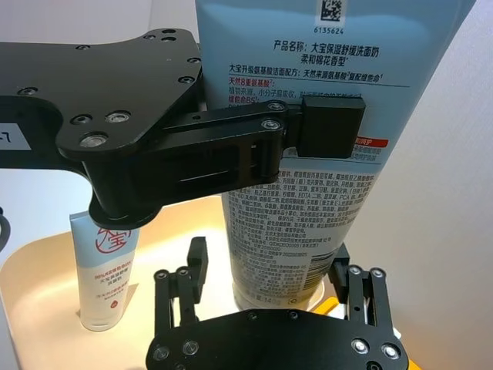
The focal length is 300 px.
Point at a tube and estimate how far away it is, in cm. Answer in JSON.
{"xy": [105, 252], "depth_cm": 30.1}
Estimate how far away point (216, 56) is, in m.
0.082
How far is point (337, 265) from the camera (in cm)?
15.1
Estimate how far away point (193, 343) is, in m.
0.110
